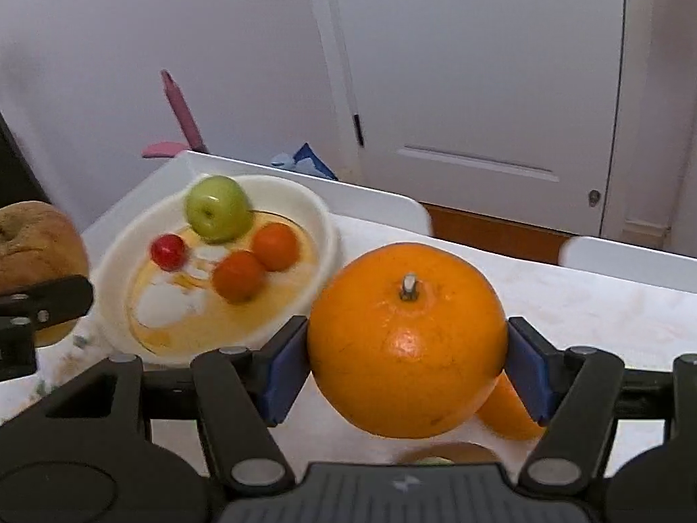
distance from the large orange @ (406, 332) to the green apple @ (215, 207)? Answer in a sentence.
I get 12.2 inches.
I'm wondering whether the large orange @ (406, 332) is less wide than 3 inches. Write 1 for yes and 0 for no.
1
Which sits closer to the camera, the large orange @ (406, 332) or the green apple @ (215, 207), in this frame? Answer in a sentence.
I'd say the large orange.
